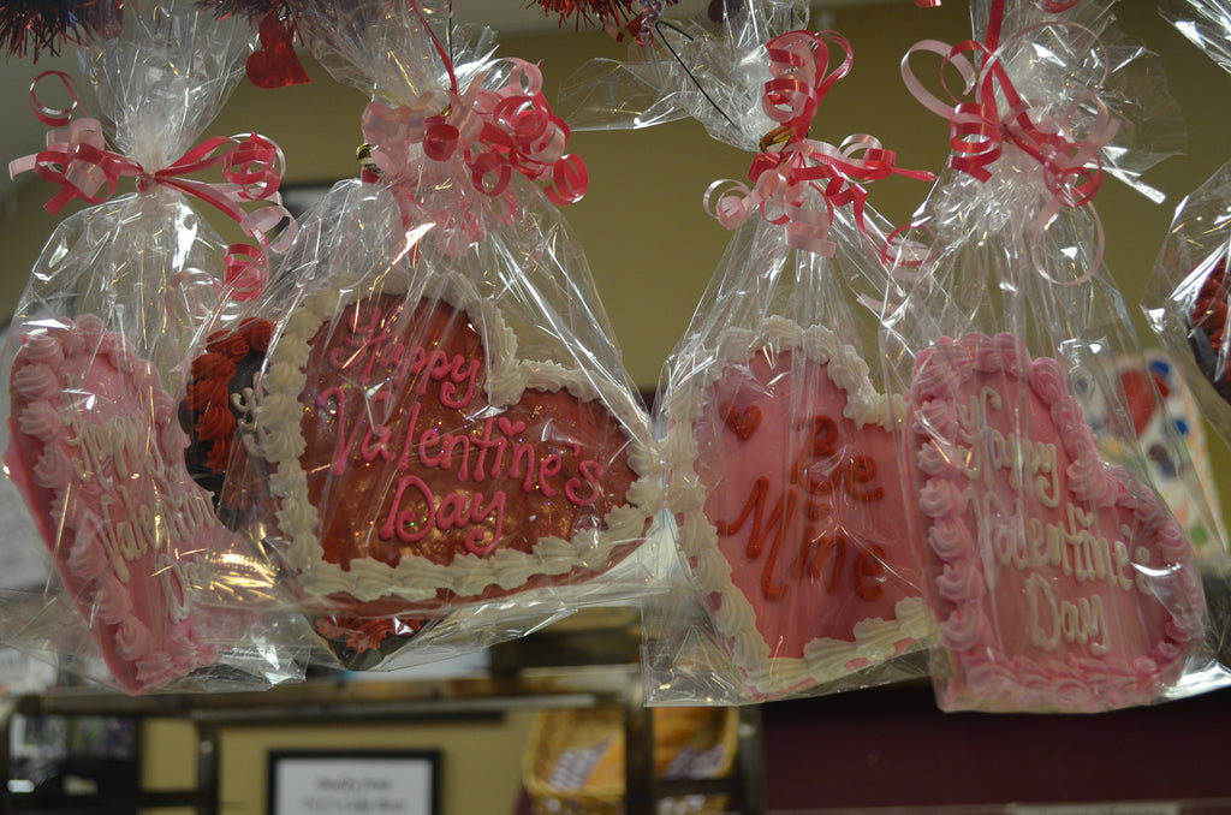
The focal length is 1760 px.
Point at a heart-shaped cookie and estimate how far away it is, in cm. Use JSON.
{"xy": [438, 457], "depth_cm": 66.8}
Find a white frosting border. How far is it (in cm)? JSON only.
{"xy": [498, 392], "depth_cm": 68.2}
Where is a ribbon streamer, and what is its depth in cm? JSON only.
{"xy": [107, 167], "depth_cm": 71.6}
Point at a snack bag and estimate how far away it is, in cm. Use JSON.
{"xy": [788, 424], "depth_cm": 69.0}
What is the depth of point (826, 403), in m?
0.694
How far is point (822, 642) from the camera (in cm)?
67.8
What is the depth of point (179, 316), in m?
0.748
